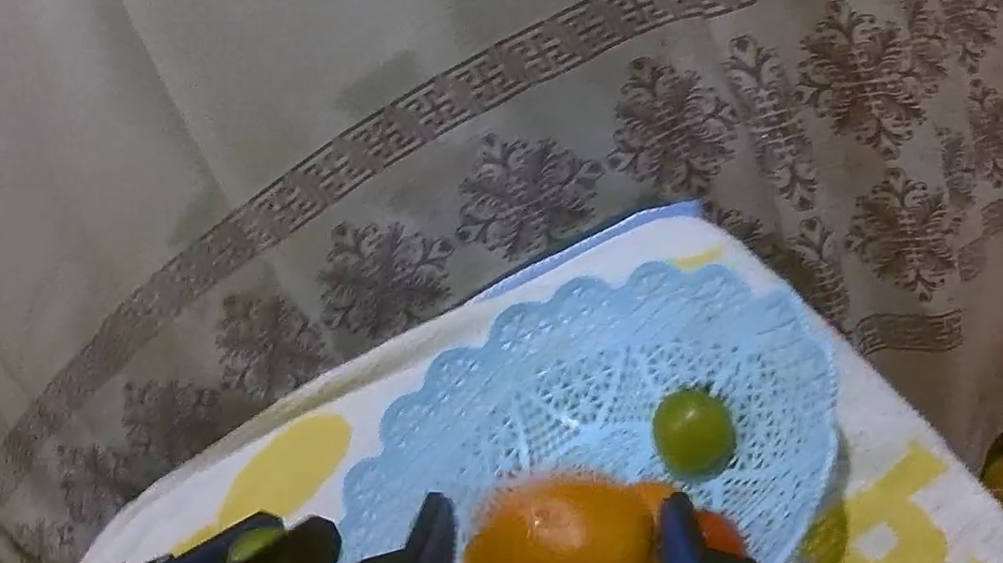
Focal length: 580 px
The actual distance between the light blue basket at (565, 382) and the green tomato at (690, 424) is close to 0.093 m.
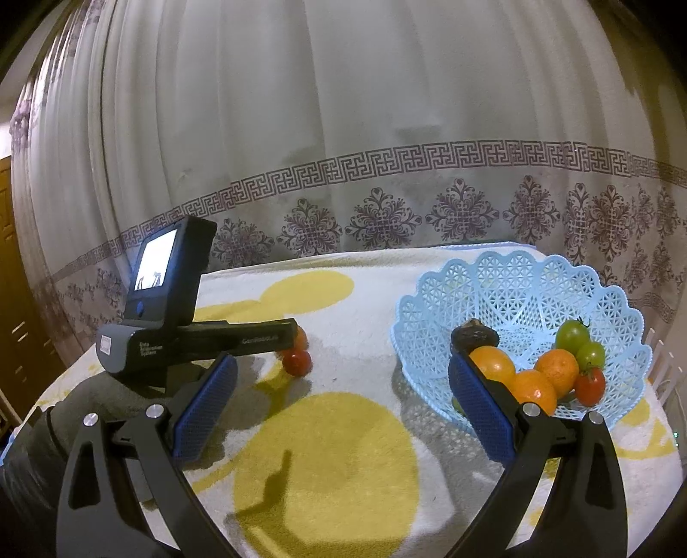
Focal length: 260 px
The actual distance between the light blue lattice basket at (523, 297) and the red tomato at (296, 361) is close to 0.234 m.
